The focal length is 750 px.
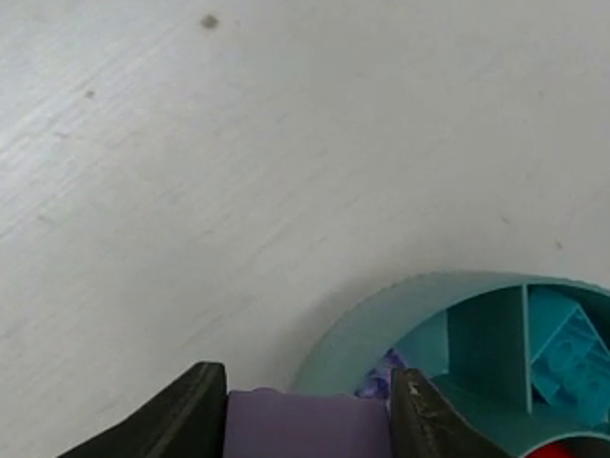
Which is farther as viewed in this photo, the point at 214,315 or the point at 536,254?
the point at 536,254

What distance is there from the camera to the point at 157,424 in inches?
4.21

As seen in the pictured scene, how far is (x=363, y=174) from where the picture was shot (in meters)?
0.323

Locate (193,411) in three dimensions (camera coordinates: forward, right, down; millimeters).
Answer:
(115, -17, 28)

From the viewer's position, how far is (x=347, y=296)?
32.1cm

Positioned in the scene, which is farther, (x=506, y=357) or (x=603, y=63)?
(x=603, y=63)

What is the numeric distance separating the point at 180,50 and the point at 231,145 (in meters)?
0.042

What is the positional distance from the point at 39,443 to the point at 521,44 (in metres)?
0.266

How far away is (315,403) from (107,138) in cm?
19.9

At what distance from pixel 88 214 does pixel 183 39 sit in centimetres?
8.0

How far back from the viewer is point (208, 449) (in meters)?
0.124

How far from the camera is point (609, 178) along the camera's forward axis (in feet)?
1.131

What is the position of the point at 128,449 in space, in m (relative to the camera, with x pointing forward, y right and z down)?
(0.097, -0.023, 0.029)

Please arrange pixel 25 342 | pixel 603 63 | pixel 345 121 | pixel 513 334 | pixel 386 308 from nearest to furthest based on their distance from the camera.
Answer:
pixel 513 334, pixel 386 308, pixel 25 342, pixel 345 121, pixel 603 63

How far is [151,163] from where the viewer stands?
306 mm

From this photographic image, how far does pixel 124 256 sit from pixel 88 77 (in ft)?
0.234

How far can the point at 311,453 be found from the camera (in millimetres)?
127

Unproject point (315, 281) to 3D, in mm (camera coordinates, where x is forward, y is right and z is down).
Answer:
(318, 5, 23)

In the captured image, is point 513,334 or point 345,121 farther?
point 345,121

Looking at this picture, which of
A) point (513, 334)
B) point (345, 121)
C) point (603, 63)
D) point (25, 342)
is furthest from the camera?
point (603, 63)

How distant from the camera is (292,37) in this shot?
1.043 ft

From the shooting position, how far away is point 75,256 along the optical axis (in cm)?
30.0

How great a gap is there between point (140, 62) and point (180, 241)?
0.072 metres
